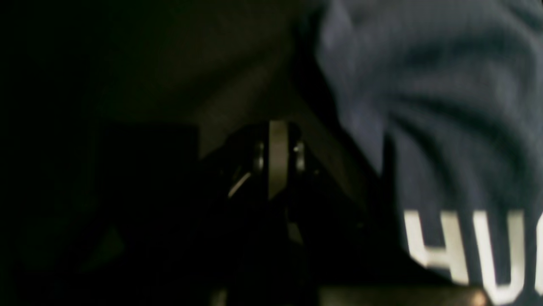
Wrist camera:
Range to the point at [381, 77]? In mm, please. 125
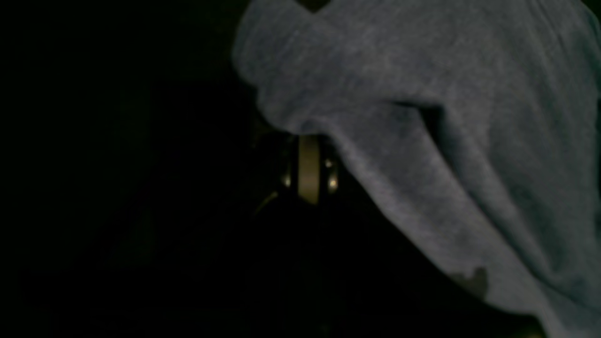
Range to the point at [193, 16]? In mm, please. 118
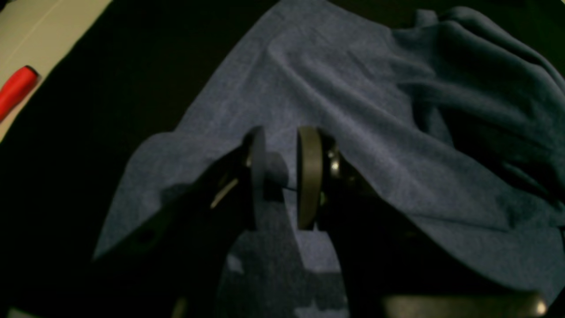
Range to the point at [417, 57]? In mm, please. 238
